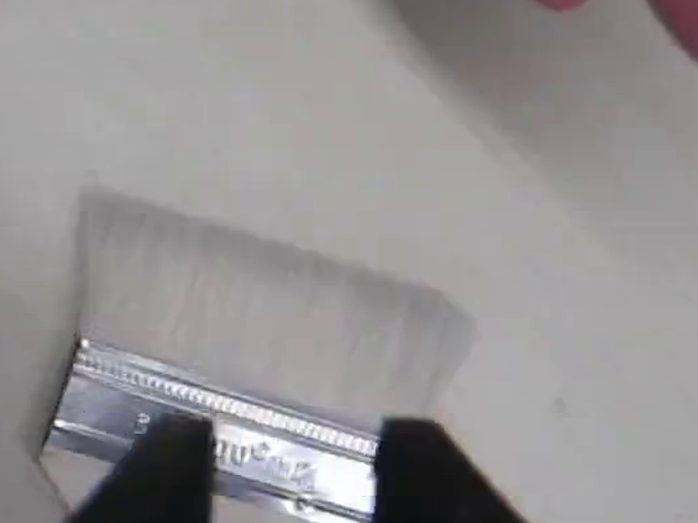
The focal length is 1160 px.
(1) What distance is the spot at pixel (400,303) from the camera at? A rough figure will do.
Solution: Somewhere near 32cm.
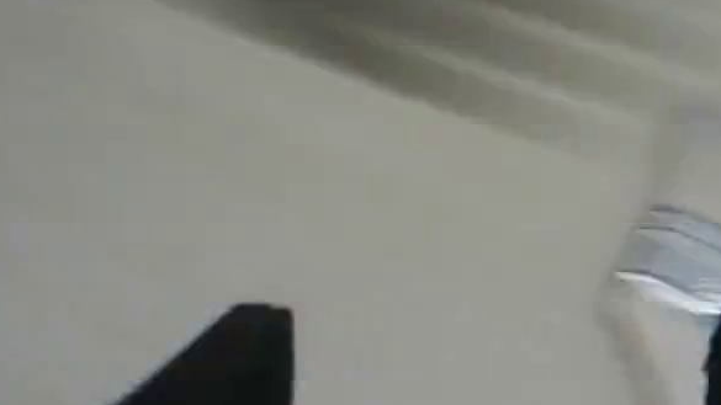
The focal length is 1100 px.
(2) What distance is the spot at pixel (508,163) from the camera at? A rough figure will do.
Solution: Somewhere near 32cm.
